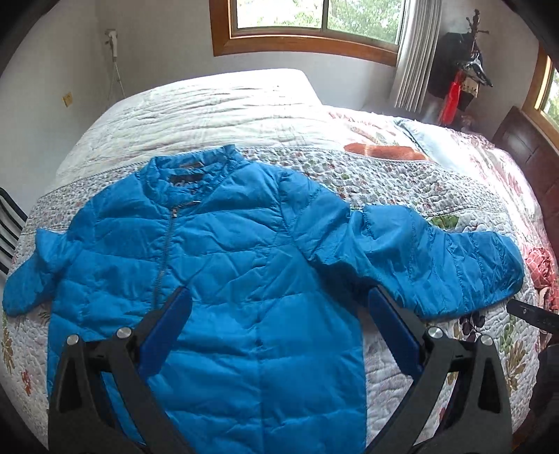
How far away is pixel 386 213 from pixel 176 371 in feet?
1.022

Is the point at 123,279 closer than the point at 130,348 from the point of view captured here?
No

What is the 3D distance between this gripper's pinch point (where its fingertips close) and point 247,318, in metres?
0.099

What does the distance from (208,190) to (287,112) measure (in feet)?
1.020

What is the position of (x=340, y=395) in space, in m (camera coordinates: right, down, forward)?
(0.057, 0.158, 0.156)

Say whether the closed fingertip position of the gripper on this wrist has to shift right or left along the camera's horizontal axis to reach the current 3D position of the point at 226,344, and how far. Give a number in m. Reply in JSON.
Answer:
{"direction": "left", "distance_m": 0.054}

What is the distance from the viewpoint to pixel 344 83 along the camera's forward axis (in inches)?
50.52

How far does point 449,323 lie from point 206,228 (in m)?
0.358

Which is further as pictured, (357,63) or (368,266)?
(357,63)

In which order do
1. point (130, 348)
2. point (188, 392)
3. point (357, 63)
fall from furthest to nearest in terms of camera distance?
point (357, 63) > point (188, 392) > point (130, 348)

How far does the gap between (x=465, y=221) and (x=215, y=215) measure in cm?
43.3

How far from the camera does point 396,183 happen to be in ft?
1.180

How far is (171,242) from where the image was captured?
26.0cm

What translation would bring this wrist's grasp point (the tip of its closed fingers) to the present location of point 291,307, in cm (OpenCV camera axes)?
(1.0, 4.4, 8.0)

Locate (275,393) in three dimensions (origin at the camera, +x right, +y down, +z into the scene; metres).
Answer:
(-0.005, 0.151, 0.159)

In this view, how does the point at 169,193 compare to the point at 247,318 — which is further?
the point at 169,193

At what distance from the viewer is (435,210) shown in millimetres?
328

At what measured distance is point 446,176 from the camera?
36.7 centimetres

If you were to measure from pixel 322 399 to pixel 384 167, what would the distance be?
0.401 m

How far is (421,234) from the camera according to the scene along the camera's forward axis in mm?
250

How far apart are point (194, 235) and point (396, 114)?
179.5 cm

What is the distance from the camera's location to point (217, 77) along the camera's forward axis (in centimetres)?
67.0

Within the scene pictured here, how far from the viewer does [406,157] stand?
41.8 cm

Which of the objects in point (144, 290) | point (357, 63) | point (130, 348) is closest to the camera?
point (130, 348)

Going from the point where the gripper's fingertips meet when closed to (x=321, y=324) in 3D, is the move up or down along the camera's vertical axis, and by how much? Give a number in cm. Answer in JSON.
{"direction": "down", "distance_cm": 5.9}

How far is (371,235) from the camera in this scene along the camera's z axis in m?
0.244

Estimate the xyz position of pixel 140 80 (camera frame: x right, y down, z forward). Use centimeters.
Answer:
(-105.6, -112.6, 105.7)
